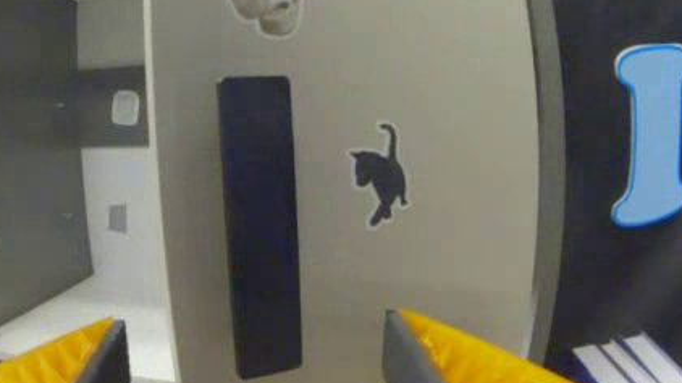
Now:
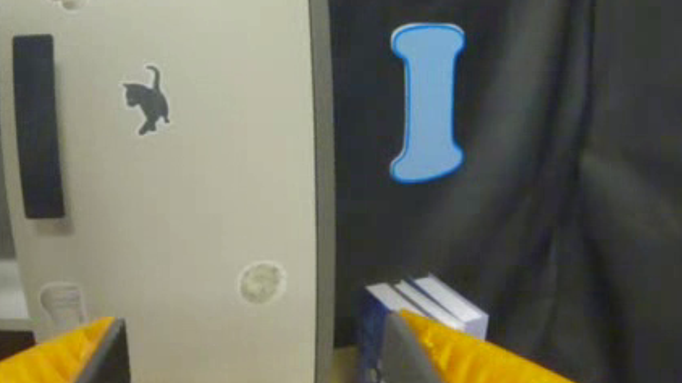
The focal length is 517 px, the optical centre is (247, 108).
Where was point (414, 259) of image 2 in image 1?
[626, 315]
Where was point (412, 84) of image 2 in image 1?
[639, 116]
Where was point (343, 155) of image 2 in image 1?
[572, 198]
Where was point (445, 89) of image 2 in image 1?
[672, 119]
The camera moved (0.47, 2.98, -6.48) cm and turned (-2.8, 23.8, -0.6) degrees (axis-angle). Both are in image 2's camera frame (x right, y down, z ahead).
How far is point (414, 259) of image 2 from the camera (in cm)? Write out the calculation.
In image 1: (626, 315)
Lens distortion: too large to triangulate
Estimated depth ≈ 93.2 cm
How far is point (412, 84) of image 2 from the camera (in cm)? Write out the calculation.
In image 1: (639, 116)
Lens distortion: too large to triangulate
Estimated depth ≈ 88.7 cm
